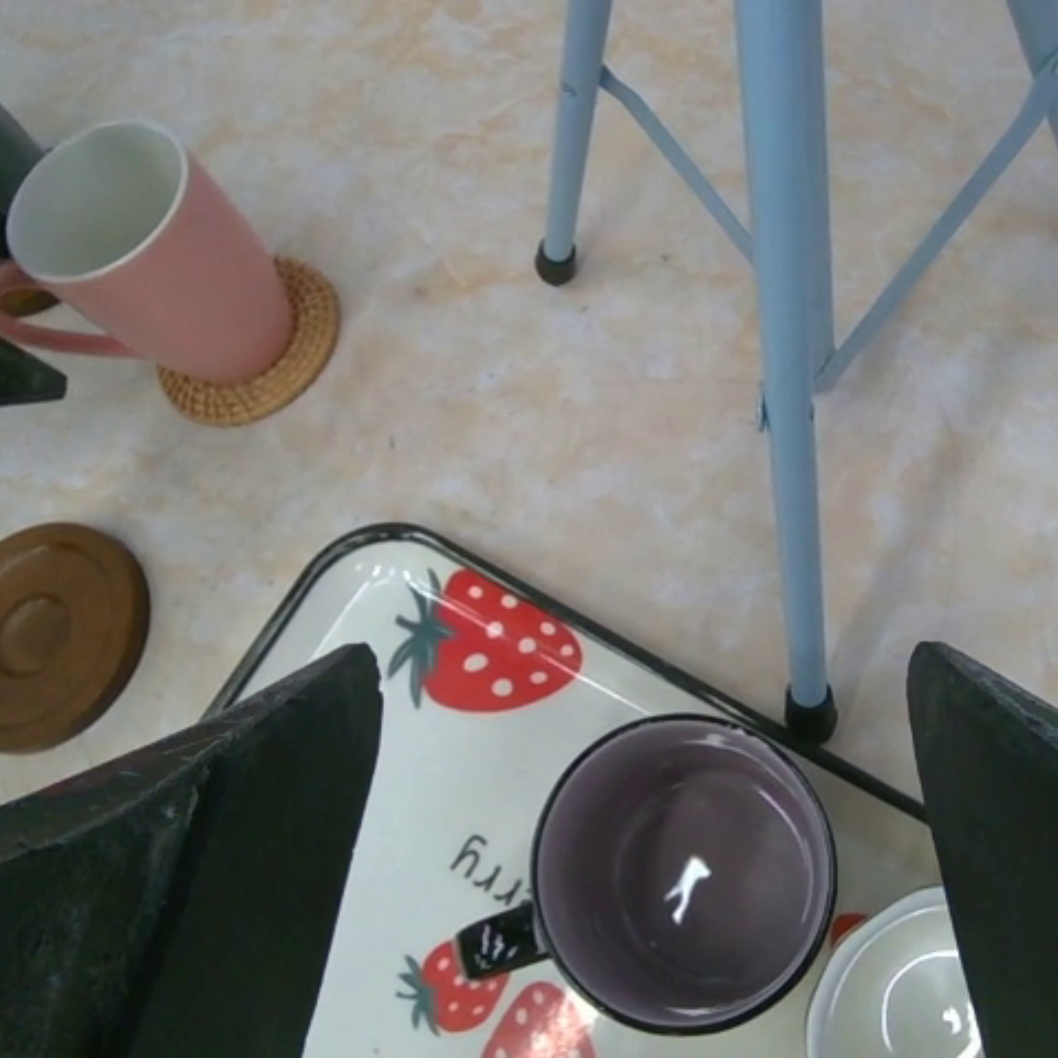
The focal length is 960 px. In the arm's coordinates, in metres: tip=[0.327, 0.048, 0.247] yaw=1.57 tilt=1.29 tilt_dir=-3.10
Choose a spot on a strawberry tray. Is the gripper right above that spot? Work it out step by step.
Strawberry tray: pixel (477, 759)
Going straight down, the gripper lands at: (748, 831)
Gap right in the image ~ -0.110 m
Gap up in the image ~ 0.034 m
Image right, in the arm's axes = (cos(yaw), sin(yaw)) = (cos(1.57), sin(1.57)) = (0.001, 1.000)
Image up, in the arm's axes = (-sin(yaw), cos(yaw)) = (-1.000, 0.001)
Move = gap right * image right + gap up * image up = -0.110 * (0.001, 1.000) + 0.034 * (-1.000, 0.001) = (-0.034, -0.110) m
Goal = tip + move = (0.327, 0.048) + (-0.034, -0.110) = (0.293, -0.062) m
Distance to move = sqrt((-0.034)**2 + (-0.110)**2) = 0.115 m
Lined up (within 0.02 m)? 0.115 >= 0.02, so no
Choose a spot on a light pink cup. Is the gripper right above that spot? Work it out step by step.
Light pink cup: pixel (106, 225)
Going straight down, the gripper lands at: (748, 831)
Gap right in the image ~ -0.268 m
Gap up in the image ~ 0.255 m
Image right, in the arm's axes = (cos(yaw), sin(yaw)) = (cos(1.57), sin(1.57)) = (0.001, 1.000)
Image up, in the arm's axes = (-sin(yaw), cos(yaw)) = (-1.000, 0.001)
Move = gap right * image right + gap up * image up = -0.268 * (0.001, 1.000) + 0.255 * (-1.000, 0.001) = (-0.255, -0.268) m
Goal = tip + move = (0.327, 0.048) + (-0.255, -0.268) = (0.072, -0.220) m
Distance to move = sqrt((-0.255)**2 + (-0.268)**2) = 0.370 m
Lined up (within 0.02 m)? 0.370 >= 0.02, so no
